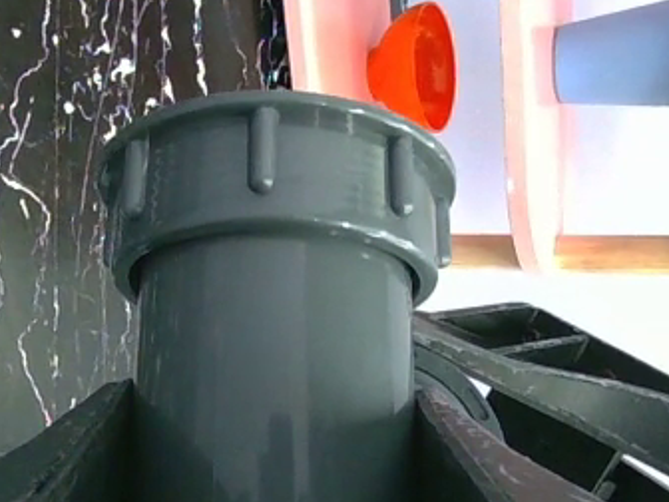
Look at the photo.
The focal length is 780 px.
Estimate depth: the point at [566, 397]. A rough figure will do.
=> 21cm
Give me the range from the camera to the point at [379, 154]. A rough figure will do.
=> 13cm
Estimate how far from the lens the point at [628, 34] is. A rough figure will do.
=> 59cm
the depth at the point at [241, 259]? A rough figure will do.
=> 12cm
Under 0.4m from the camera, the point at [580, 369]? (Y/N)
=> Y
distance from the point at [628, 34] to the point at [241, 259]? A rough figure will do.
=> 55cm
